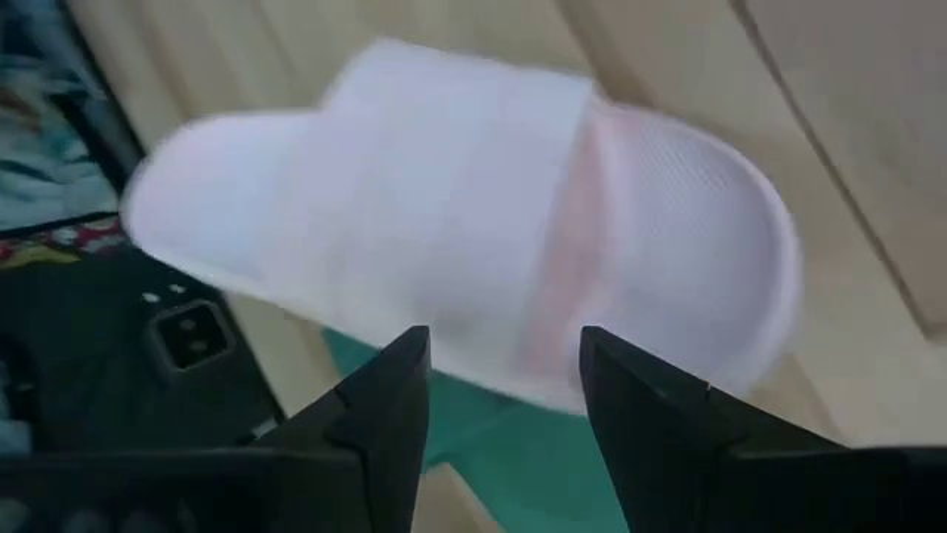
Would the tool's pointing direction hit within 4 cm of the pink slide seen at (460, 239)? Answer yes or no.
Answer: yes
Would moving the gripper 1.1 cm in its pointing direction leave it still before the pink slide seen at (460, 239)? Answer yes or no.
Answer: yes
